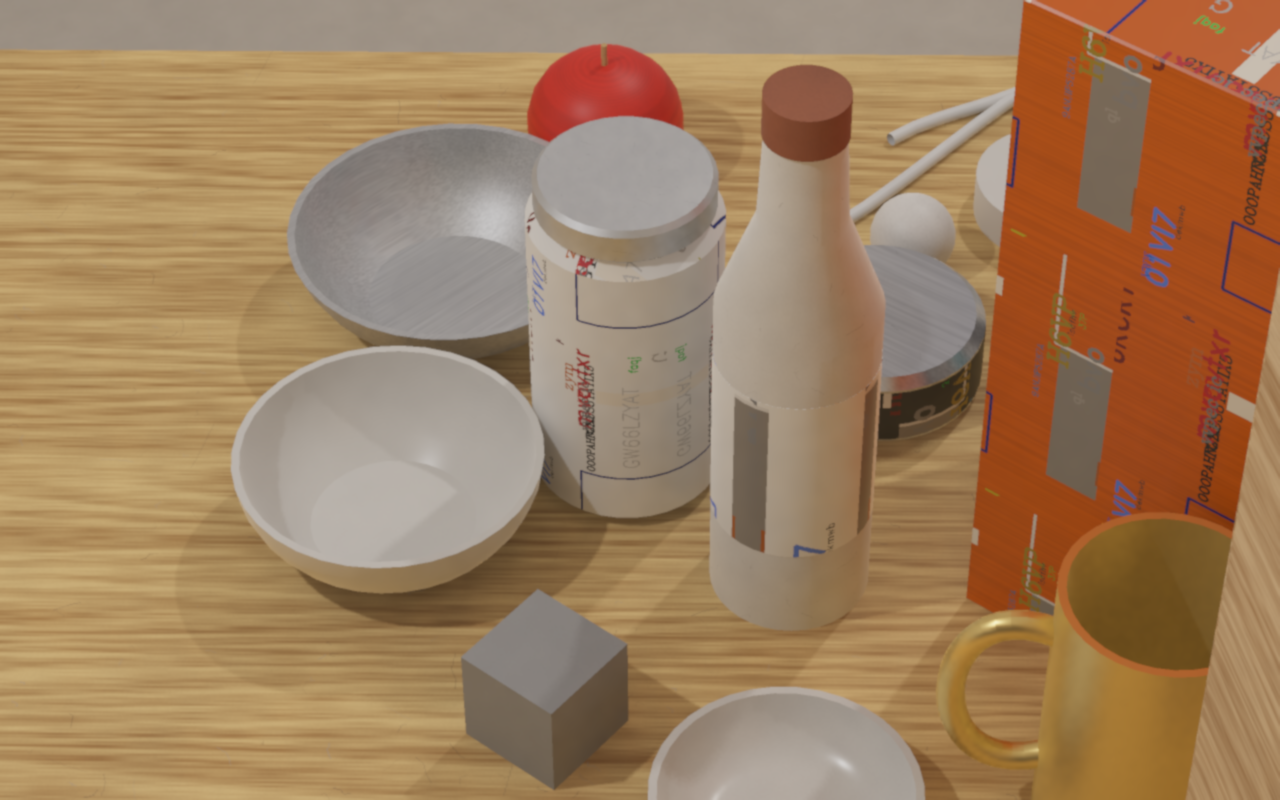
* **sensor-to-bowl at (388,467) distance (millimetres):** 1261
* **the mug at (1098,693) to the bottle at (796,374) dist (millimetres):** 152
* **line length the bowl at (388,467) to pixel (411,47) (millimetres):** 1554
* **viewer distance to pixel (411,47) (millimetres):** 2777
